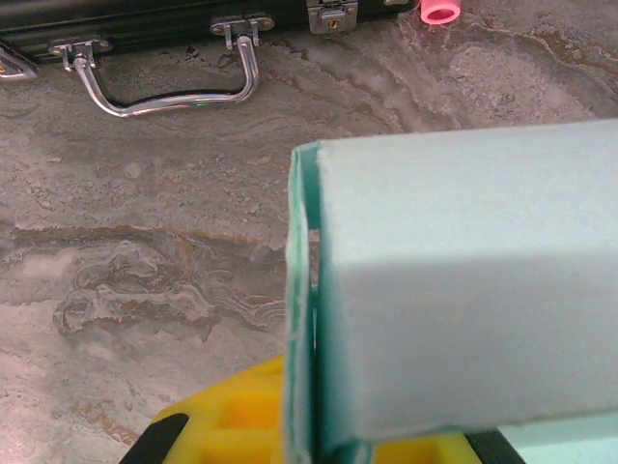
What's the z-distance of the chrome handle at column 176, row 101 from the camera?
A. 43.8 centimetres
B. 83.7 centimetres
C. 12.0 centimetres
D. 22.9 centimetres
D. 22.9 centimetres

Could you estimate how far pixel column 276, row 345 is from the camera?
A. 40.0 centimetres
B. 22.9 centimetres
B. 22.9 centimetres

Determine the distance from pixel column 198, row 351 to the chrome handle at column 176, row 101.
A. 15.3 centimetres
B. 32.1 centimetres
A. 15.3 centimetres

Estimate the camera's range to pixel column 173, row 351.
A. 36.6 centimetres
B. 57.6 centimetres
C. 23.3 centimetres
C. 23.3 centimetres

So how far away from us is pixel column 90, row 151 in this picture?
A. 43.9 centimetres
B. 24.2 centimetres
B. 24.2 centimetres

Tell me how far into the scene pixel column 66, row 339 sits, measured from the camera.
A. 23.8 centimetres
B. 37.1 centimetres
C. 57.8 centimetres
A. 23.8 centimetres

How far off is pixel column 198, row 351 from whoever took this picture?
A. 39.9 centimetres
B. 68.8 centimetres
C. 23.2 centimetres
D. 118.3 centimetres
C. 23.2 centimetres

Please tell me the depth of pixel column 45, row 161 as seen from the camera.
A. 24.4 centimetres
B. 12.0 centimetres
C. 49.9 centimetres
A. 24.4 centimetres

